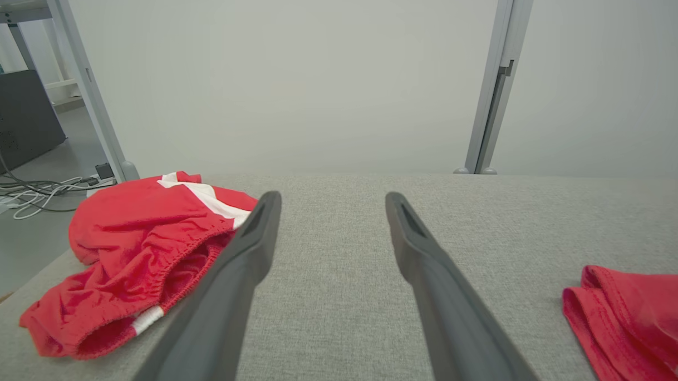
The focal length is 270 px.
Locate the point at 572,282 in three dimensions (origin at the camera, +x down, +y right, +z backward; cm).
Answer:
(7.7, 19.4, -21.9)

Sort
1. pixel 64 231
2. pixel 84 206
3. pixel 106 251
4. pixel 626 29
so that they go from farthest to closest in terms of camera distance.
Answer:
pixel 64 231, pixel 626 29, pixel 84 206, pixel 106 251

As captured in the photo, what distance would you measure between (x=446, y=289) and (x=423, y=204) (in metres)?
0.279

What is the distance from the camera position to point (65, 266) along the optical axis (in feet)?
0.925

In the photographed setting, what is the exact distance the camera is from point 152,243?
0.244 metres

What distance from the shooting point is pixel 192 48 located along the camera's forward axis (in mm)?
616

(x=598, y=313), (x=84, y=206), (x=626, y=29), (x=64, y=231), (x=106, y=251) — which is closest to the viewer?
(x=598, y=313)

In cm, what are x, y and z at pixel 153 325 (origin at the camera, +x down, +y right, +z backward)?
(10.4, -14.2, -20.8)

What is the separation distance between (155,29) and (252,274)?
2.524ft

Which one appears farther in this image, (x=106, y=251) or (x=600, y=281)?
(x=106, y=251)

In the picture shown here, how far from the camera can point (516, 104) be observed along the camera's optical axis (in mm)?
608

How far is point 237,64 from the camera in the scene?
62.6 cm

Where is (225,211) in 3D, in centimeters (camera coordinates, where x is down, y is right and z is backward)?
(2.2, -11.8, -28.4)

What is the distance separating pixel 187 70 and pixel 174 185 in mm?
439

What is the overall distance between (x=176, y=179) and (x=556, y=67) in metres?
0.764

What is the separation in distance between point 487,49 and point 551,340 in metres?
0.578

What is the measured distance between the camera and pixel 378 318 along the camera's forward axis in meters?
0.203

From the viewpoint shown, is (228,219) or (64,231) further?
(64,231)

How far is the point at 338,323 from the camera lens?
0.661ft

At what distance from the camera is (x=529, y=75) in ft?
1.884

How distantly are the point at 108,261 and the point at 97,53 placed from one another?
2.329ft

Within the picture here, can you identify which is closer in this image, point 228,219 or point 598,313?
point 598,313

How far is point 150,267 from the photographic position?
22.7 centimetres
